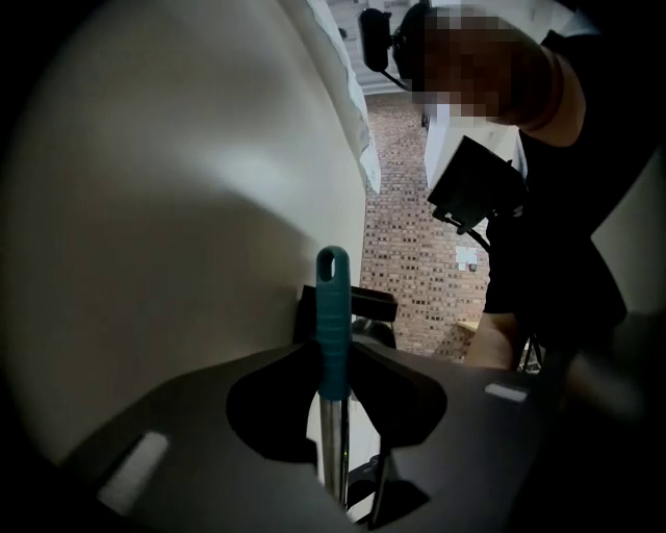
Find the distance between the spot at pixel <340, 196> and the camera. Roughly is fine. Tell me briefly.
Answer: I'd estimate 31 cm.
Say whether the brick wall sits closer to the lens than the spot at pixel <357, 154> does. Not visible? Then just say "not visible".
Answer: no
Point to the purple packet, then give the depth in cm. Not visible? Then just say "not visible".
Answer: not visible
camera to the spot at pixel <357, 256> distance pls
Roughly is fine. Tell me briefly.
Answer: Looks like 51 cm.
